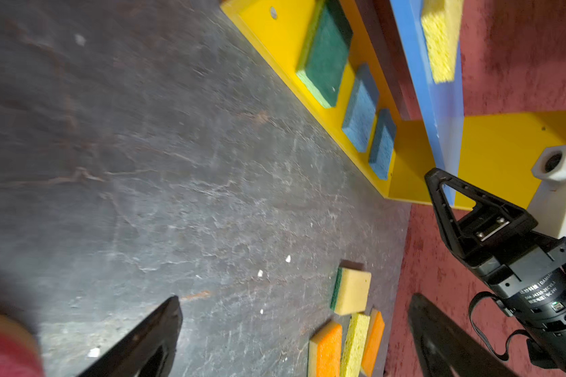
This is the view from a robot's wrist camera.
If this image were a map with north pointing down, which of the green sponge seen at column 325, row 49 or the blue sponge seen at column 362, row 107 would lie further north?
the blue sponge
Ranking the objects by how close they appear to the image's bottom edge, closest first, does the green sponge seen at column 325, row 49 rank above the blue sponge seen at column 362, row 107?
no
